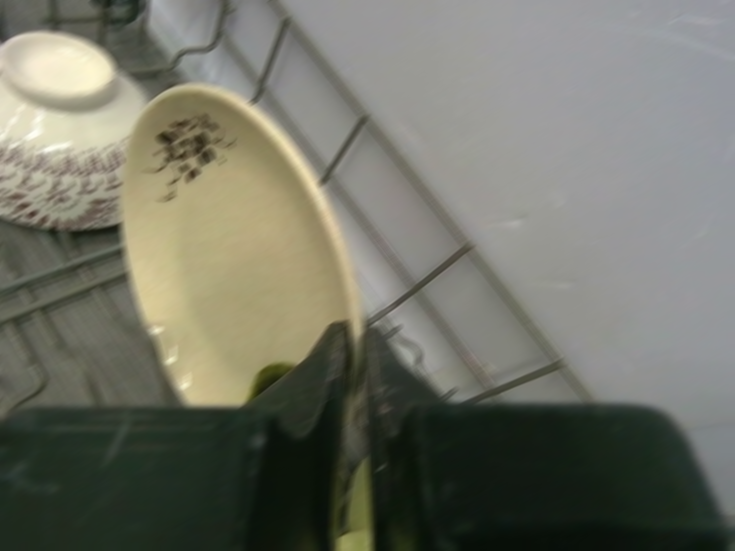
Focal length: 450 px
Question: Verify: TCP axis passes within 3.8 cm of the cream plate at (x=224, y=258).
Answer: nope

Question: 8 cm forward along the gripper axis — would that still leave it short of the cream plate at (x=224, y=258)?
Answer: nope

